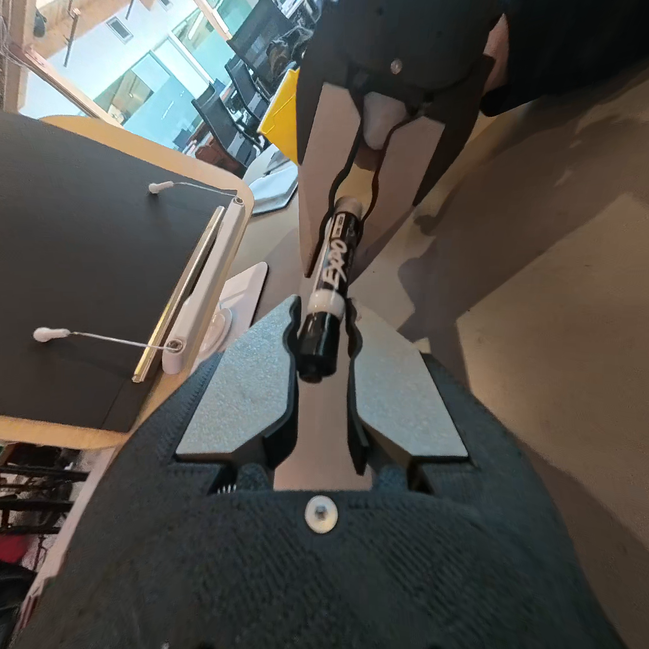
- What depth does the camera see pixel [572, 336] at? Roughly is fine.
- 14 centimeters, roughly.
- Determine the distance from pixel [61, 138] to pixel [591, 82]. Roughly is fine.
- Estimated: 48 centimeters.
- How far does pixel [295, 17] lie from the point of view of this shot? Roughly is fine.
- 377 centimeters from the camera.
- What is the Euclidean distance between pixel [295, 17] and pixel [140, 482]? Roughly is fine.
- Estimated: 569 centimeters.
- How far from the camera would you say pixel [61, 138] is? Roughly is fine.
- Roughly 29 centimeters from the viewpoint.
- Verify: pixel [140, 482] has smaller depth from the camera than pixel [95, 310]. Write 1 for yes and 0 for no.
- 1
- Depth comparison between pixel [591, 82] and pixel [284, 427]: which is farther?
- Pixel [591, 82] is further away.
